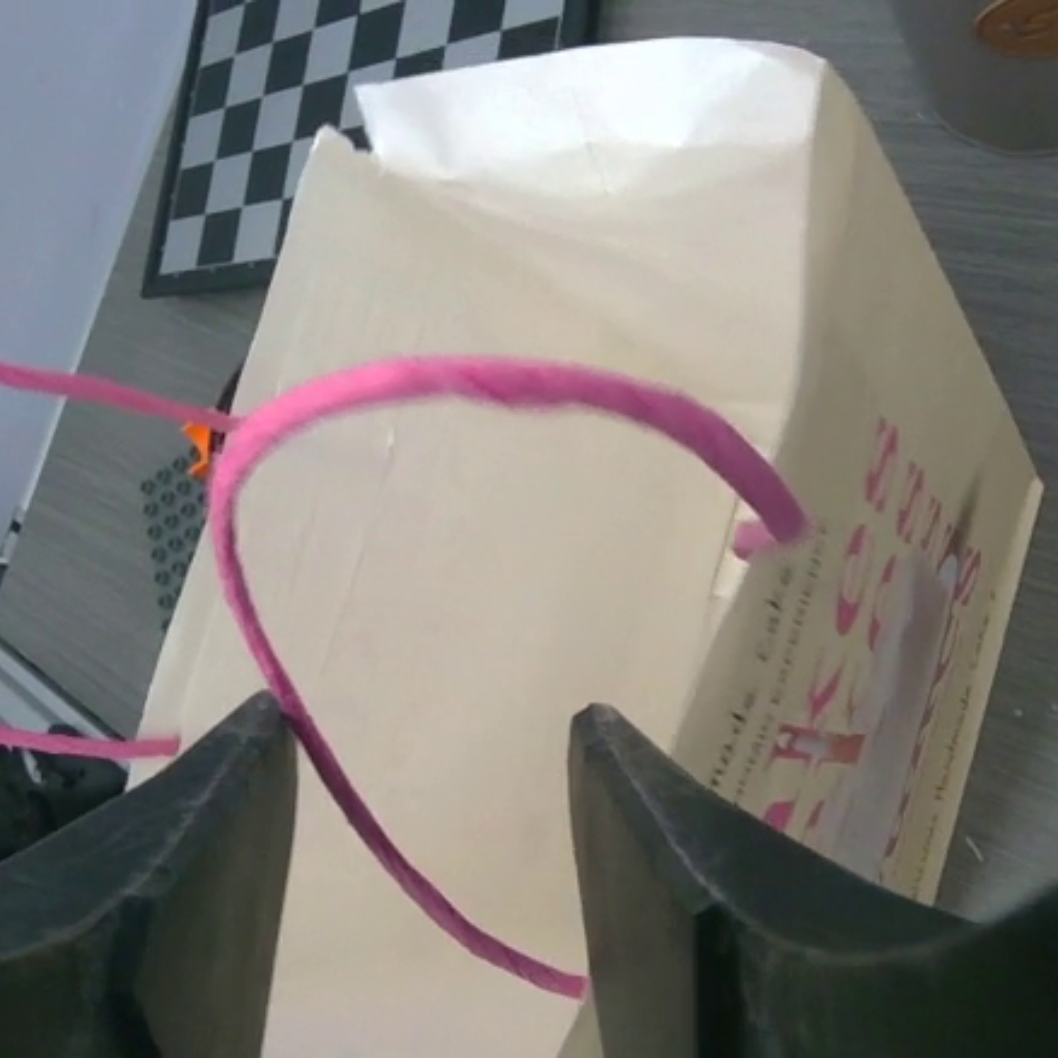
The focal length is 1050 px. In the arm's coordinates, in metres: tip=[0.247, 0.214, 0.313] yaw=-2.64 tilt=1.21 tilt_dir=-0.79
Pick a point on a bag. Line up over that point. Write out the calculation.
Bag: pixel (617, 206)
Where the gripper would land: (916, 801)
Error right in the picture: about 0.012 m, ignoring height (the point only appears left of the landing spot because of the viewpoint)
Error up in the picture: about 0.104 m
Picture right, in the arm's axes = (cos(yaw), sin(yaw)) = (cos(-2.64), sin(-2.64)) = (-0.877, -0.481)
Picture up, in the arm's axes = (-sin(yaw), cos(yaw)) = (0.481, -0.877)
Move = error right * picture right + error up * picture up = 0.012 * (-0.877, -0.481) + 0.104 * (0.481, -0.877) = (0.040, -0.097) m
Target = tip + move = (0.247, 0.214) + (0.040, -0.097) = (0.287, 0.117) m
Length of the move = sqrt(0.040^2 + (-0.097)^2) = 0.105 m
Lined up already (within 0.02 m)? 0.105 >= 0.02, so no
